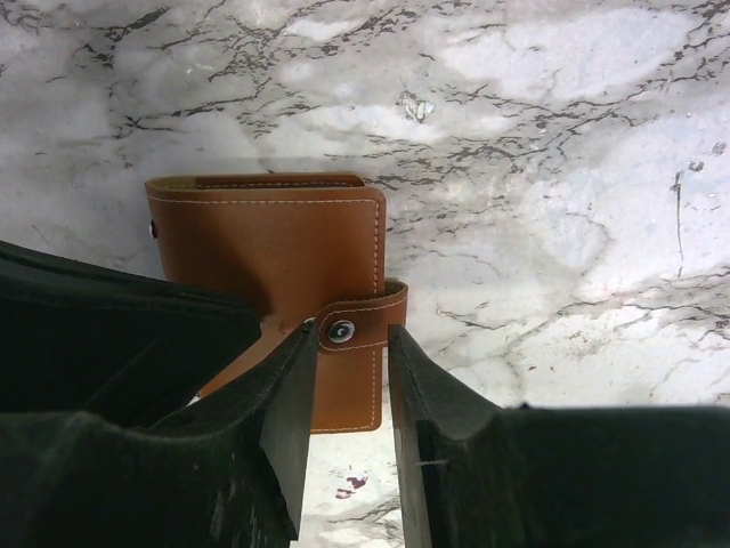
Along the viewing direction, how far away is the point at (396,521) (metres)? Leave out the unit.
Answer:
0.247
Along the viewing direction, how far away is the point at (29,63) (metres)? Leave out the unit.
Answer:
0.136
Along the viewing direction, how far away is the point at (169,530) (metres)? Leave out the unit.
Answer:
0.051
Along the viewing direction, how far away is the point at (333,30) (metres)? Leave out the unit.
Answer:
0.134
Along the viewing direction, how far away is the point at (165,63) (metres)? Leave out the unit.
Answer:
0.137
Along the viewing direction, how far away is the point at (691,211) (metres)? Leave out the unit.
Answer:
0.164
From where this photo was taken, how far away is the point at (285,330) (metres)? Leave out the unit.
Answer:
0.164
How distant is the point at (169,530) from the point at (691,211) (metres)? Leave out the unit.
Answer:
0.190
